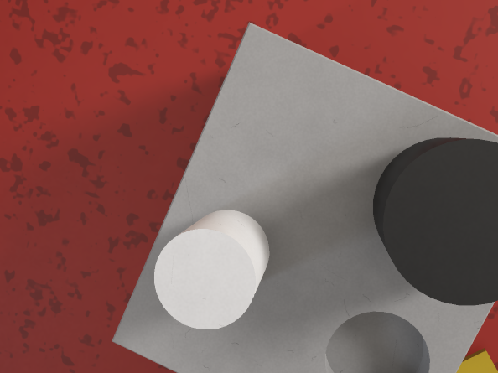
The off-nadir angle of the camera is 10°.
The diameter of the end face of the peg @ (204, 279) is 2.6 centimeters.
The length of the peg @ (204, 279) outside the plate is 3.4 centimeters.
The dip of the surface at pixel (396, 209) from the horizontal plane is 0°.
